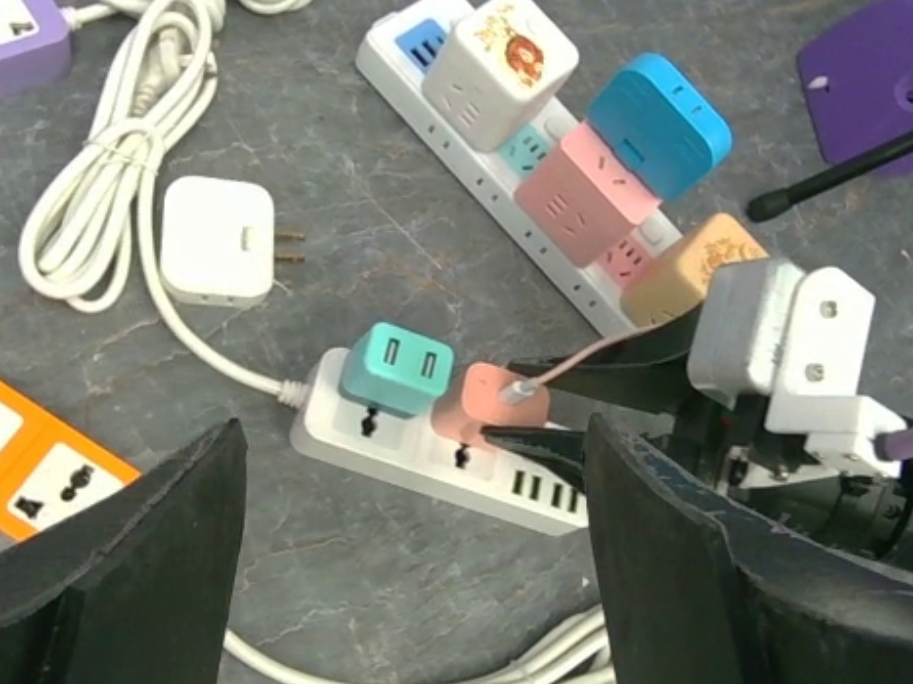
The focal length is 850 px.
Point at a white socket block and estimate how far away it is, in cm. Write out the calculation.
Position in the image: (503, 65)
Edge pixels: (445, 117), (548, 20)
Span in the image = √((548 − 445)² + (117 − 20)²) = 141 px
Real span ≈ 7.4 cm
Distance = focal length × real span / span in the image = 850 × 7.4 / 141 = 44.6 cm
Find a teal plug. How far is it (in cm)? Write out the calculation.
Position in the image: (399, 364)
Edge pixels: (350, 355), (447, 387)
Span in the image = √((447 − 350)² + (387 − 355)²) = 102 px
Real span ≈ 4.5 cm
Distance = focal length × real span / span in the image = 850 × 4.5 / 102 = 37.5 cm
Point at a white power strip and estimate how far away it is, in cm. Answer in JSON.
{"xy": [497, 485], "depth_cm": 41.6}
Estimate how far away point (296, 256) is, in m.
0.454
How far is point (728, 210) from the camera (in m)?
0.580
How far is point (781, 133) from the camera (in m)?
0.627
